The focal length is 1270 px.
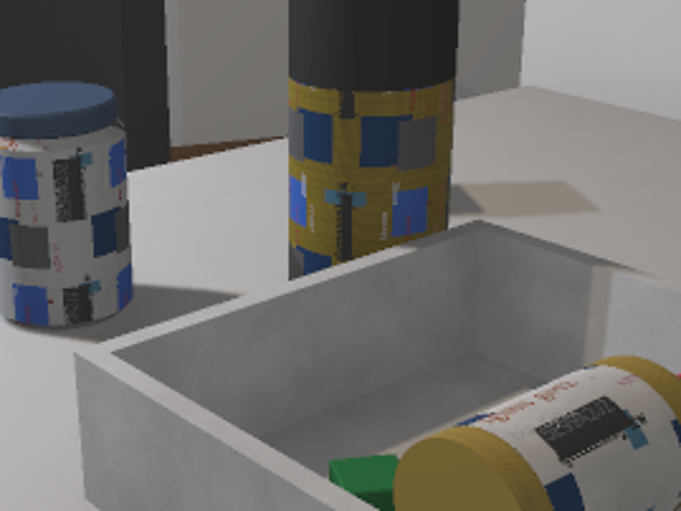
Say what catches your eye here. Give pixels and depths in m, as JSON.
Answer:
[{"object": "bottle", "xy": [565, 469], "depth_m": 0.482}]

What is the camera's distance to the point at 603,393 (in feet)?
1.704

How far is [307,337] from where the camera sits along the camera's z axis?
62.3 centimetres

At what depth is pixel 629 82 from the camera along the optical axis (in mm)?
1225

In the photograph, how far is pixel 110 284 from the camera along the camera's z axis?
745 millimetres

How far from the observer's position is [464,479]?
0.480m

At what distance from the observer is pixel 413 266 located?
2.177 ft

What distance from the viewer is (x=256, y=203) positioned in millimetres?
967
